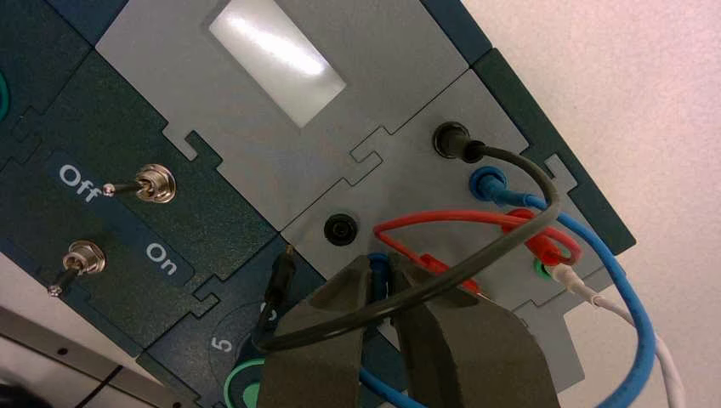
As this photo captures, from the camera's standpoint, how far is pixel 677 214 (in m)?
0.228

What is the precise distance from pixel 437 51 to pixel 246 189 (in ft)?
0.297

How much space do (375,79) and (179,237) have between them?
10.6 centimetres

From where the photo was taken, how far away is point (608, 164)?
219mm

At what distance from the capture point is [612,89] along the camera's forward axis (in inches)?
8.02

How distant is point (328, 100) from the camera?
0.135m

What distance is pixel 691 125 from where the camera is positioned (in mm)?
208

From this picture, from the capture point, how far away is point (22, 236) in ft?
0.533

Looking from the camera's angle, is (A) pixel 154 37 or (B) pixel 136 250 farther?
(B) pixel 136 250

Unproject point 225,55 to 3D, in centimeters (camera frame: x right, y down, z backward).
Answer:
(-4.8, -5.6, -13.2)

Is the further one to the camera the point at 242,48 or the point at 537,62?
the point at 537,62

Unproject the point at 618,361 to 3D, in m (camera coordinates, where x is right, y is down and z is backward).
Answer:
(0.200, 0.118, -0.272)

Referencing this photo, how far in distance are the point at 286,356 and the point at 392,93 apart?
98mm

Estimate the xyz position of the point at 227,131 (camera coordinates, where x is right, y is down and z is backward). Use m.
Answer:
(-0.050, -0.029, -0.141)

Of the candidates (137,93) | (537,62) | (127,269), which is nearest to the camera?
(137,93)

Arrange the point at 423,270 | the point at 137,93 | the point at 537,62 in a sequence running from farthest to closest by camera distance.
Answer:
the point at 537,62 > the point at 137,93 > the point at 423,270

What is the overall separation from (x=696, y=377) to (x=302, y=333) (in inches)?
13.61

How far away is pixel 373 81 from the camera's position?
132 millimetres

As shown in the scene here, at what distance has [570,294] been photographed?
154 millimetres

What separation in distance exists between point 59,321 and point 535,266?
13.80 inches

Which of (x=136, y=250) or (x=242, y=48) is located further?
(x=136, y=250)

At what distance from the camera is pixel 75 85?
0.139 m

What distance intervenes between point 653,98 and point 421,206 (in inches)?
6.55
